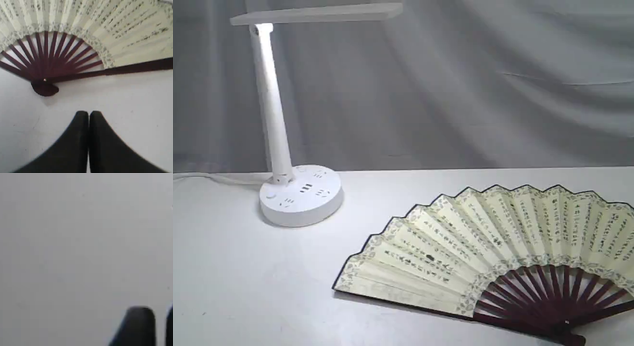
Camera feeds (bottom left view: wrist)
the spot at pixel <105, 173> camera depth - 44cm.
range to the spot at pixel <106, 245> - 42cm.
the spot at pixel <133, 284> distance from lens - 41cm.
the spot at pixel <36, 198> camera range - 44cm.
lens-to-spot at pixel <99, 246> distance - 42cm.
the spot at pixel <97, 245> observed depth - 42cm.
